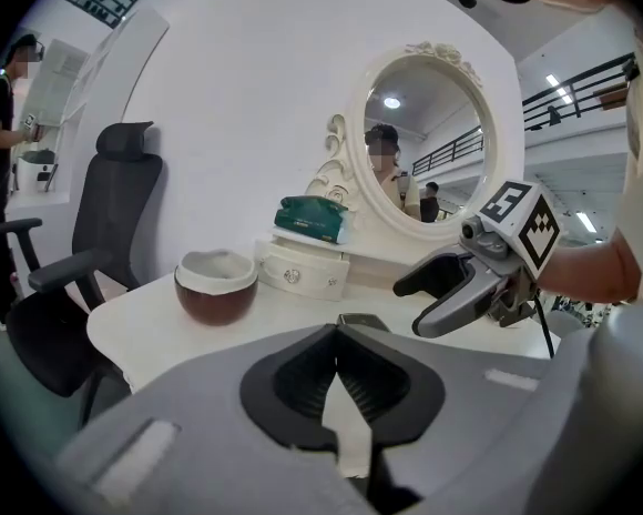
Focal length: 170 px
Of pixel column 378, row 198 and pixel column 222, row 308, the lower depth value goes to pixel column 222, row 308.
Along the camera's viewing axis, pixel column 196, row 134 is 16.8 inches out.
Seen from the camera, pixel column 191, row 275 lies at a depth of 5.8 inches.
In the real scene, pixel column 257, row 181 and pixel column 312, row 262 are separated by 13.2 inches, point to point.
